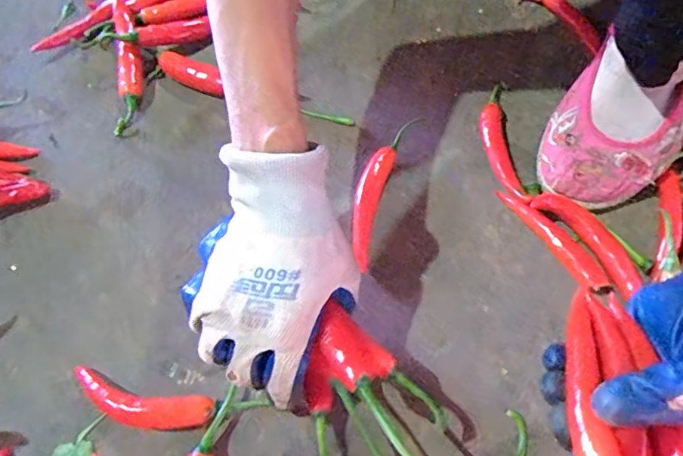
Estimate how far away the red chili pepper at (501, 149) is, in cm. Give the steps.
Opposite edges: (494, 87), (523, 197)
Real span ≈ 9.5 cm
Apparent span = √((523 - 494)² + (197 - 87)²) = 114 px
Focal length ≈ 520 px
Depth = focal length · real span / apparent span = 520 · 9.5 / 114 = 43.3 cm
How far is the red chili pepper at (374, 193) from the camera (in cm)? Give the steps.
Opposite edges: (412, 120), (361, 272)
Real span ≈ 13.3 cm
Apparent span = √((412 - 361)² + (272 - 120)²) = 160 px
Depth = focal length · real span / apparent span = 520 · 13.3 / 160 = 43.2 cm
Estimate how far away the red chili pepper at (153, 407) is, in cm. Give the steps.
Opposite edges: (75, 377), (214, 411)
Real span ≈ 9.7 cm
Apparent span = √((214 - 75)² + (411 - 377)²) = 143 px
Depth = focal length · real span / apparent span = 520 · 9.7 / 143 = 35.3 cm
